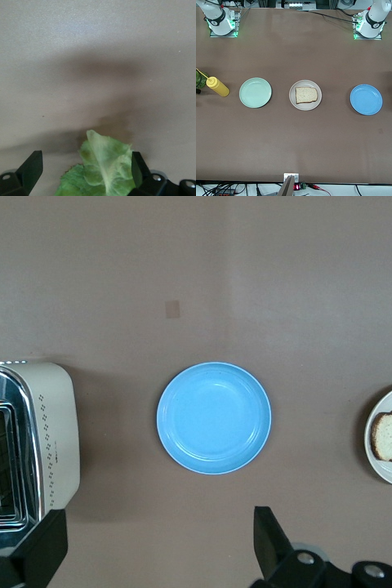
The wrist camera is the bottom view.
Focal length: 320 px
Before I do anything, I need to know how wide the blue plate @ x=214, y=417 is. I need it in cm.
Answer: roughly 19.9 cm
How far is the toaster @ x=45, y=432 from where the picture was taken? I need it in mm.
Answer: 407 mm from the camera.
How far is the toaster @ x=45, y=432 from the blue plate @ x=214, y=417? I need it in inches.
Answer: They're about 11.0 in apart.
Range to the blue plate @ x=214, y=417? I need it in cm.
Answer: It's 56.0 cm away.
